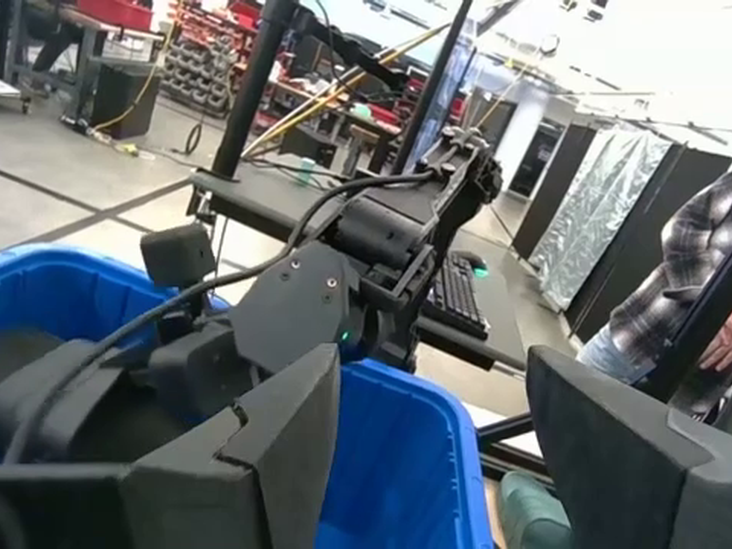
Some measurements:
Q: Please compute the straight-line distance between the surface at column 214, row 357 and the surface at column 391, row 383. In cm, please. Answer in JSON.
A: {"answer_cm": 20.3}
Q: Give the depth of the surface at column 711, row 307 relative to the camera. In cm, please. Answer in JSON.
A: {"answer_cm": 58.5}
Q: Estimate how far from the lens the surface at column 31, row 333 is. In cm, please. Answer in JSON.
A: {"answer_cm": 43.2}
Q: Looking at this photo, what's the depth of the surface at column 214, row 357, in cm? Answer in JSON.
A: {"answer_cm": 31.1}
